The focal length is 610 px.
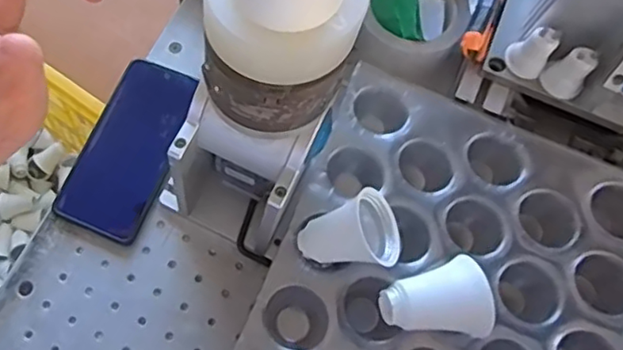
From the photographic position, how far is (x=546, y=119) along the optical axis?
0.59m

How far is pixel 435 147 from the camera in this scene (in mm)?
509

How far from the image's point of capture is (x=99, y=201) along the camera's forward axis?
0.50 meters

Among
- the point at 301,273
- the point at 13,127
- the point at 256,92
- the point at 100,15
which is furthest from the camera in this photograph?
the point at 100,15

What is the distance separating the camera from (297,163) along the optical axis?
37.9cm

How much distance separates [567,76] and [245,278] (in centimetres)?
31.0

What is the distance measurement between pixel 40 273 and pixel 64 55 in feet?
5.09

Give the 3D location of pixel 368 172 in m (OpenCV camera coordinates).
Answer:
(0.043, -0.004, 0.506)

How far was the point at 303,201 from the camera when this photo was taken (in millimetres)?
481

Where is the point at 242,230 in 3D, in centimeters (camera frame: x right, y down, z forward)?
(-5.8, 4.5, 50.2)

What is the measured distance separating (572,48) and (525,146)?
0.287 ft

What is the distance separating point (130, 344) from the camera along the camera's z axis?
18.72 inches

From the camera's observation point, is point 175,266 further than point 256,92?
Yes

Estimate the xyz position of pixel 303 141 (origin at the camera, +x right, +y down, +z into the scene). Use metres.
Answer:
(-0.007, -0.021, 0.373)

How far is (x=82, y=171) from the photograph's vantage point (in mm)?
502

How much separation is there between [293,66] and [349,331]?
238mm

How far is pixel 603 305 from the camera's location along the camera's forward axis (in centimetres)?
52.7

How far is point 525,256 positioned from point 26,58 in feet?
1.27

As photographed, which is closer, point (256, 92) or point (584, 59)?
point (256, 92)

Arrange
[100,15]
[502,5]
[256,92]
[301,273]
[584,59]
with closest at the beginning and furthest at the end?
[256,92]
[301,273]
[584,59]
[502,5]
[100,15]

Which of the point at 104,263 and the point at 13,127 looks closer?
the point at 13,127

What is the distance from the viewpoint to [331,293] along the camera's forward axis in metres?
0.46

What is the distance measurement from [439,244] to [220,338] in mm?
184
